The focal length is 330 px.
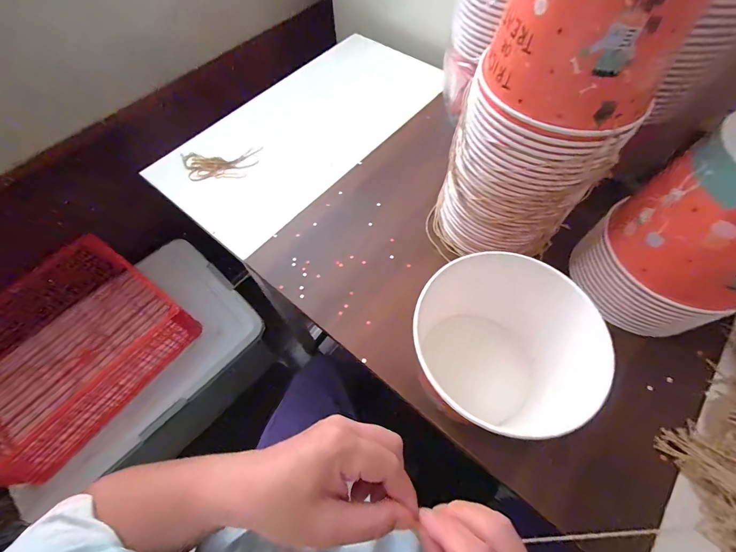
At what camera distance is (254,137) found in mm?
707

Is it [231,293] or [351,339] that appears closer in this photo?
[351,339]

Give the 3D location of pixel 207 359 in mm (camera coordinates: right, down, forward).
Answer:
(-412, 215, 850)

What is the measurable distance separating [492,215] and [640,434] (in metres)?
0.297

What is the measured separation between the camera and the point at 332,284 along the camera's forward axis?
467mm

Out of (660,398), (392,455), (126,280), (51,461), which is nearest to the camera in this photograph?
(392,455)

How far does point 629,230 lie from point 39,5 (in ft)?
3.288

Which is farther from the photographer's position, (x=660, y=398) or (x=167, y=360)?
(x=167, y=360)

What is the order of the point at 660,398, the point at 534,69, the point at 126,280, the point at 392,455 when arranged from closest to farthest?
the point at 392,455 < the point at 534,69 < the point at 660,398 < the point at 126,280

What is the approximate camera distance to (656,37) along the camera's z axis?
9.15 inches

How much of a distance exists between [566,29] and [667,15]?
0.059 metres

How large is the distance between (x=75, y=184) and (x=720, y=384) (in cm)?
110.0

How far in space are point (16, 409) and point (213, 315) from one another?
1.542 feet

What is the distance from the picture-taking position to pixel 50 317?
84.6 cm

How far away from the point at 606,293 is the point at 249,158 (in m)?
0.600

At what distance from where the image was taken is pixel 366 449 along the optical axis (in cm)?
21.2

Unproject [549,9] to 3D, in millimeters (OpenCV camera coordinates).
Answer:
(135, -198, 245)

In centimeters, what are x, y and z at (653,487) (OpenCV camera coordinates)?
(30.1, 22.3, 34.9)

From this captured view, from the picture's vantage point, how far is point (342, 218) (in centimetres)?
52.7

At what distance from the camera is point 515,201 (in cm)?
36.5

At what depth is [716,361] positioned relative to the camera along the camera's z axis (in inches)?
15.87

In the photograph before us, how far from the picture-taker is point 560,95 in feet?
0.902

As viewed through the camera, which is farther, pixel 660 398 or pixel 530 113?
pixel 660 398
